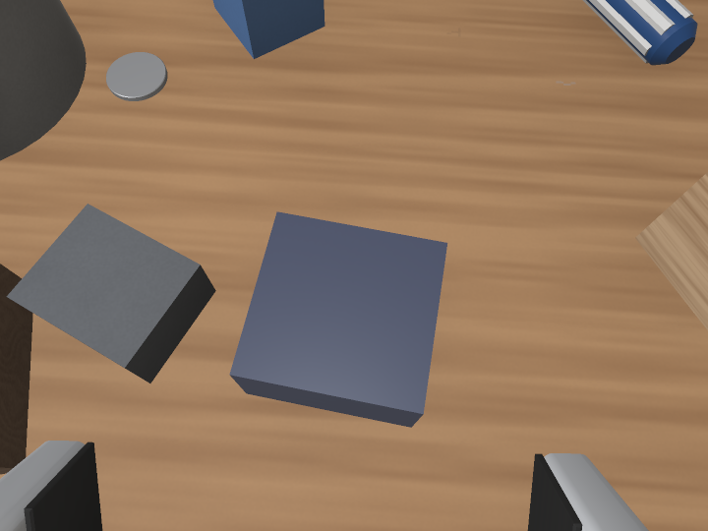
1. Could you estimate how far the spot at pixel 500,105 is from the camera (centimeters)? No need to be exact. Number only.
17
2. The spot at pixel 200,48 is less than 40 cm from camera, true?
yep
3. Please report the distance between the lens and the block at 116,291. (Unit: centimeters) No need to be exact. Number only.
12
4. Distance between the coin at 137,76 and the block at 116,291 please
(Unit: centimeters) No need to be exact. Number only.
8
5. Can you see whether the spot at pixel 467,398 or the coin at 137,76 is farther from the camera?
coin at 137,76
